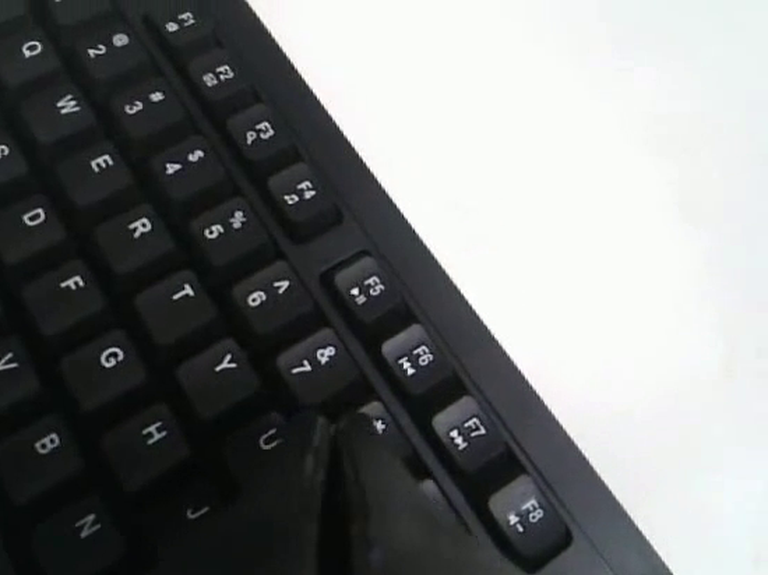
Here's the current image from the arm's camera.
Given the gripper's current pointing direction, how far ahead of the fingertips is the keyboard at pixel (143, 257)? Estimated 47 mm.
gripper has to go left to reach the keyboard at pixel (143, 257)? Yes
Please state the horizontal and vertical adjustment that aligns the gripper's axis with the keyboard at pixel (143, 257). Go 40 mm left and 30 mm up.
